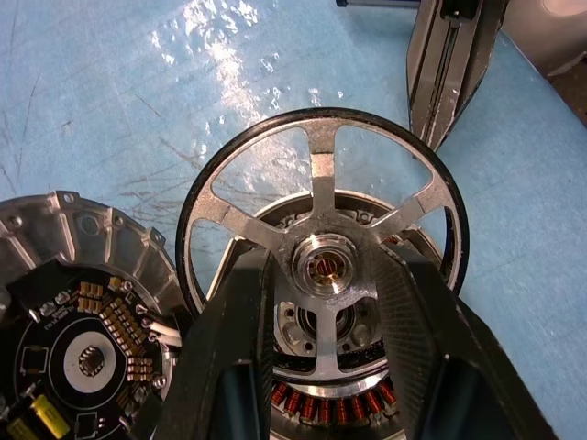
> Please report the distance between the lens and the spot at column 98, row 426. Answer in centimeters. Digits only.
10.5
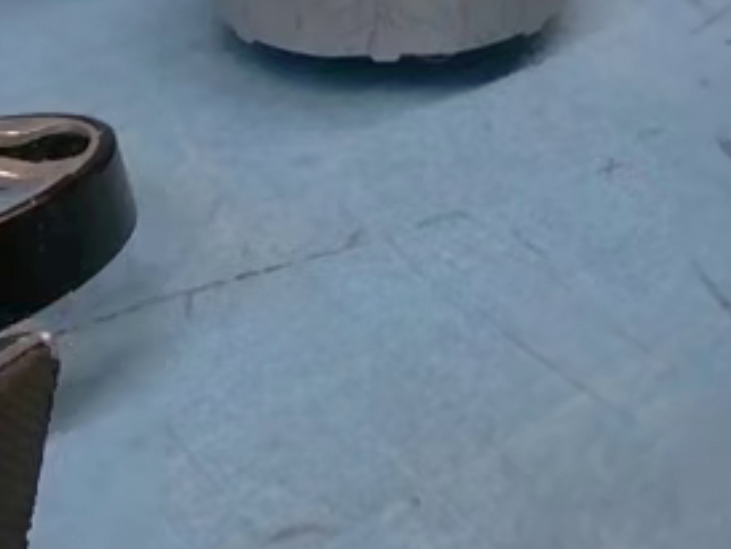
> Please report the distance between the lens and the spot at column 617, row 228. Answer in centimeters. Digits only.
20.8
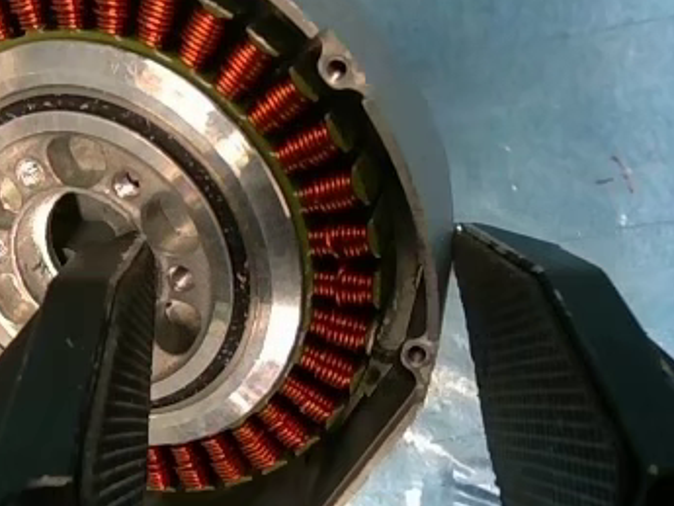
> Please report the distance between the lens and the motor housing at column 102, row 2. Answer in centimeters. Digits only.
8.9
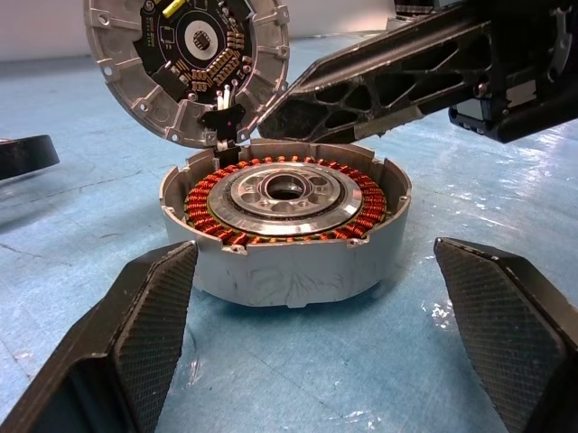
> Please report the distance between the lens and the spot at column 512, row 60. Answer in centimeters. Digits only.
9.9
